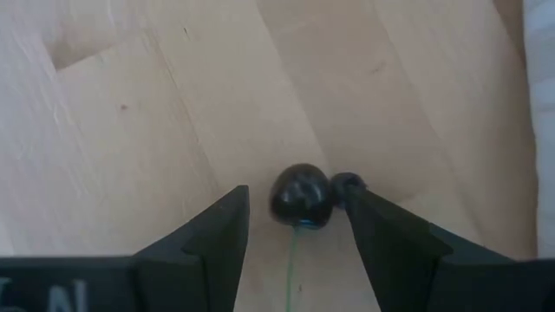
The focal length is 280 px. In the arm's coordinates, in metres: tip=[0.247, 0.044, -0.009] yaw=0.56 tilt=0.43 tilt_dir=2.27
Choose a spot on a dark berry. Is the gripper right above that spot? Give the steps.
Dark berry: pixel (302, 197)
Where the gripper would land: (304, 204)
Error right in the image ≈ -0.001 m
Error up in the image ≈ 0.003 m
Image right, in the arm's axes = (cos(yaw), sin(yaw)) = (cos(0.56), sin(0.56)) = (0.847, 0.531)
Image up, in the arm's axes = (-sin(yaw), cos(yaw)) = (-0.531, 0.847)
Move = error right × image right + error up × image up = -0.001 × (0.847, 0.531) + 0.003 × (-0.531, 0.847) = (-0.002, 0.002) m
Target = tip + move = (0.247, 0.044) + (-0.002, 0.002) = (0.245, 0.046) m
Length of the move = √((-0.002)² + 0.002²) = 0.003 m
Lined up (within 0.02 m)? 0.003 < 0.02, so yes
